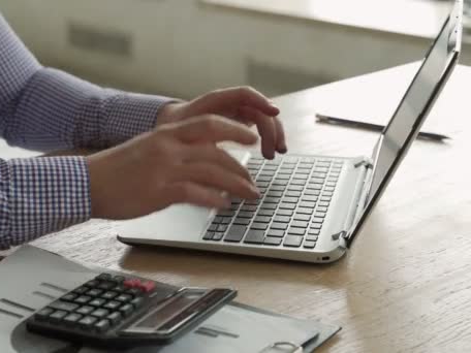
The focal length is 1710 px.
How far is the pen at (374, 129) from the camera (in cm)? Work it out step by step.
Edges: (315, 116), (449, 138)
Actual size across the view ≈ 16.3 cm
Size in the image = √((449 - 315)² + (138 - 116)²) = 136 px
Depth = focal length · actual size / size in the image = 1710 · 16.3 / 136 = 204.9 cm
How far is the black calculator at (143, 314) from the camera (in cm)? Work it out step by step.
Edges: (26, 323), (235, 292)
Actual size across the view ≈ 17.9 cm
Size in the image = √((235 - 26)² + (323 - 292)²) = 211 px
Depth = focal length · actual size / size in the image = 1710 · 17.9 / 211 = 145.1 cm
